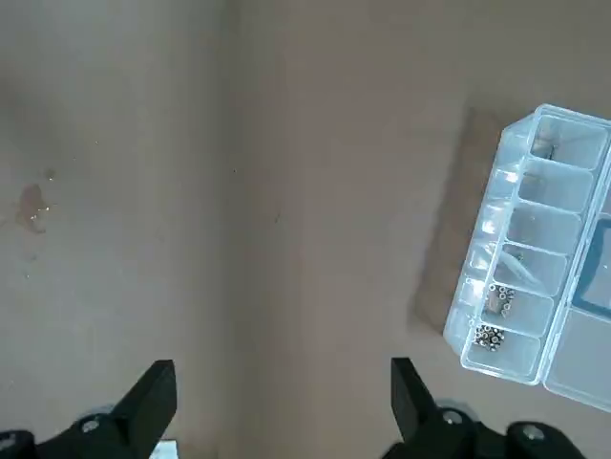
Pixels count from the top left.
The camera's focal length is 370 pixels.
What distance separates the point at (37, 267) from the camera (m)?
Estimated at 0.592 m.
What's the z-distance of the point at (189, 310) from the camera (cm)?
It's roughly 59.1 cm from the lens.
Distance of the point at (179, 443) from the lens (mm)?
Close to 608 mm.
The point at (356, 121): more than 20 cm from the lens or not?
Yes
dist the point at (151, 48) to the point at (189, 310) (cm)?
It comes to 41.1 cm.
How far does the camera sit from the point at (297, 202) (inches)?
Around 22.6 in.
